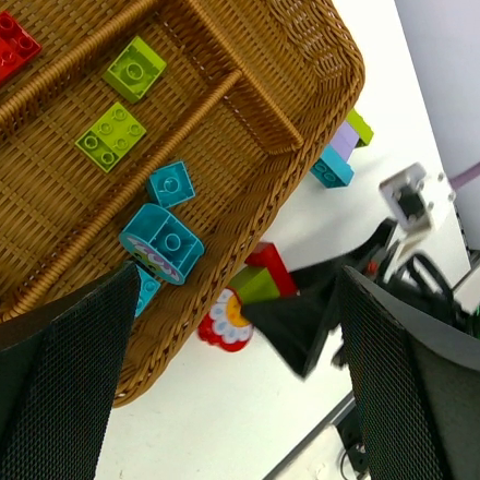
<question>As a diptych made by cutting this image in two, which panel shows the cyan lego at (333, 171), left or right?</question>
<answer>Right</answer>
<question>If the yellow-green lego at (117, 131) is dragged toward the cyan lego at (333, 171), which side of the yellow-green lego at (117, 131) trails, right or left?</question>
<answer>Left</answer>
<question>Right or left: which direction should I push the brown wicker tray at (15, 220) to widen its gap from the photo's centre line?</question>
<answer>Left</answer>
